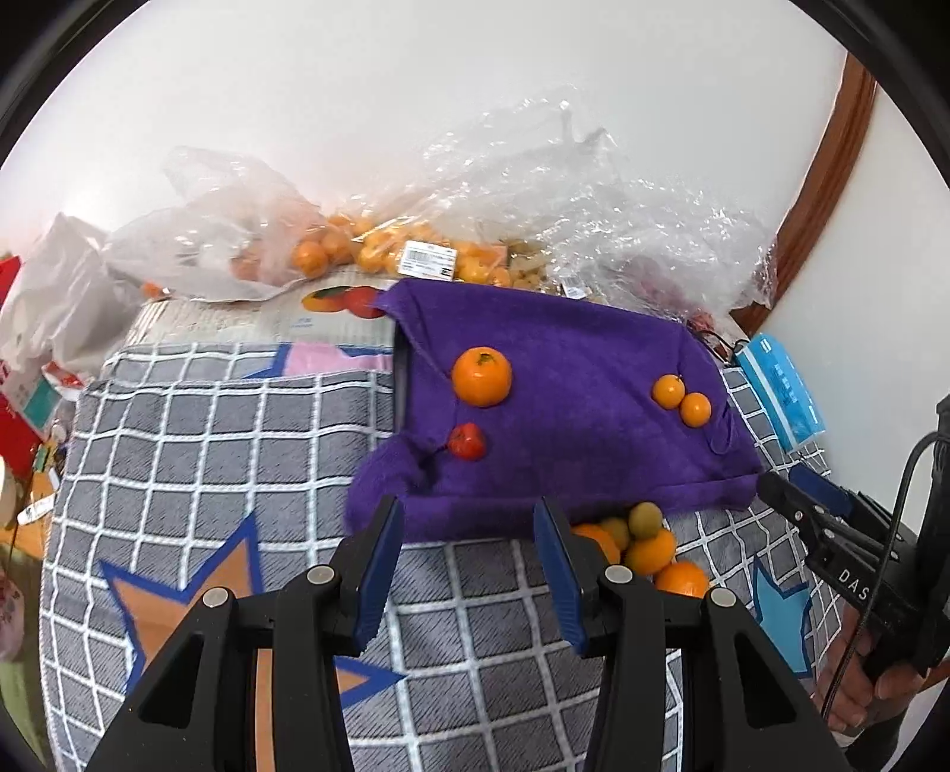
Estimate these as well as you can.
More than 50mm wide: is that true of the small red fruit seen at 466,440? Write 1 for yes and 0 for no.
0
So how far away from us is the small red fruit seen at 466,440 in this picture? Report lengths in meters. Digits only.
0.228
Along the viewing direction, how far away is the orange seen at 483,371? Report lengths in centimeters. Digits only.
24.7
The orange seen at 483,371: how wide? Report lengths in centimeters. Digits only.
4.2
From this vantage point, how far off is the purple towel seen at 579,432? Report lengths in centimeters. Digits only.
27.8
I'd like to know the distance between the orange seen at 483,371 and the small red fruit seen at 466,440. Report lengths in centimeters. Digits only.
5.1
